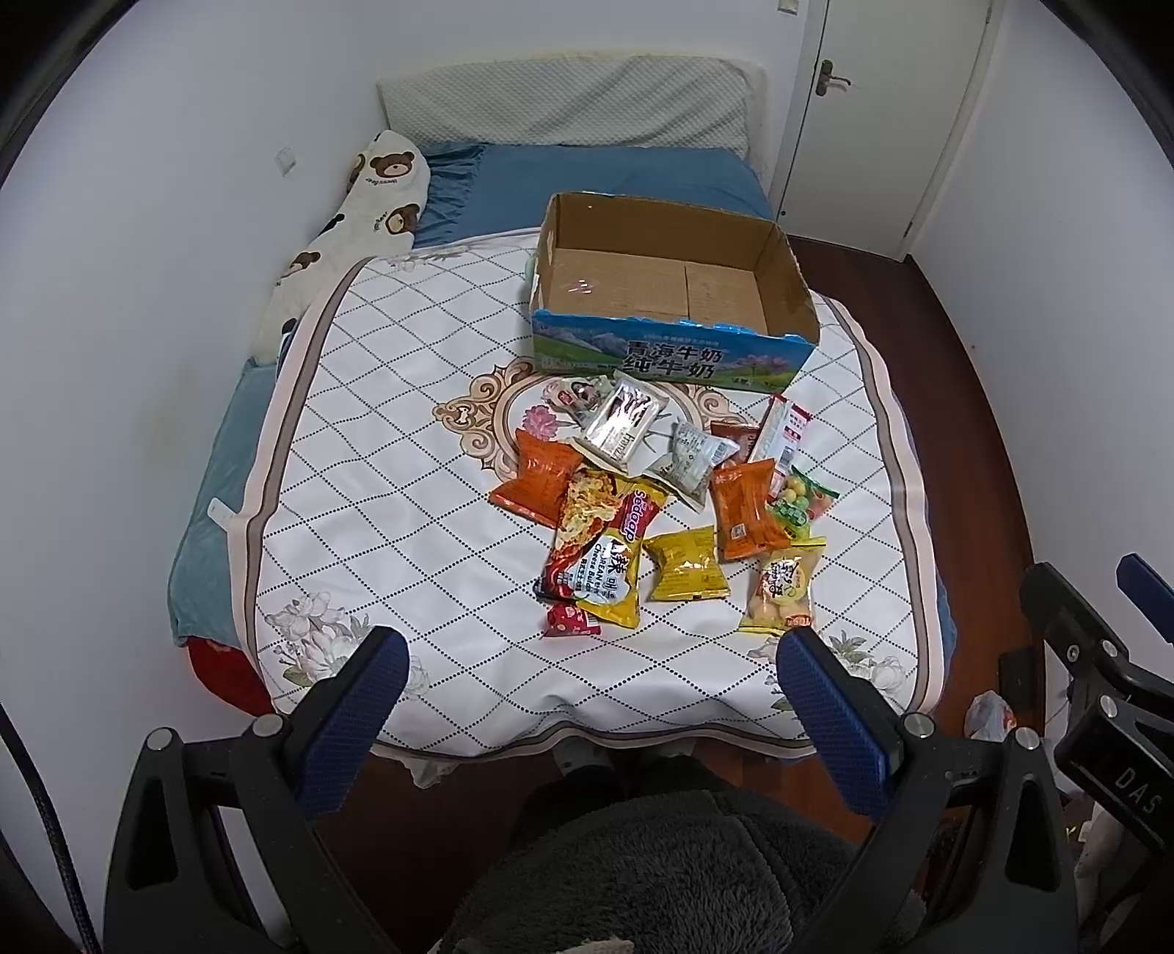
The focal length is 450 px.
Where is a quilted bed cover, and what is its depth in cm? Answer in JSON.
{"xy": [382, 440], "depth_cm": 41.0}
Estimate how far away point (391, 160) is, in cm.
105.8
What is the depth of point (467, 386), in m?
0.437
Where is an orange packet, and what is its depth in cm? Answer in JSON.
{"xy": [746, 505], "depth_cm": 41.7}
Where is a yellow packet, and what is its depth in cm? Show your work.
Position in the image: (686, 566)
Edges: (678, 532), (690, 600)
Size in the image = sqrt((690 - 678)^2 + (600 - 532)^2) = 69 px
Physical size ≈ 6.4 cm
Distance from the camera = focal length * physical size / size in the image = 450 * 6.4 / 69 = 41.7 cm
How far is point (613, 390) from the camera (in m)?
0.439
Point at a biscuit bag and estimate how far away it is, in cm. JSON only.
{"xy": [784, 591], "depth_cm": 38.3}
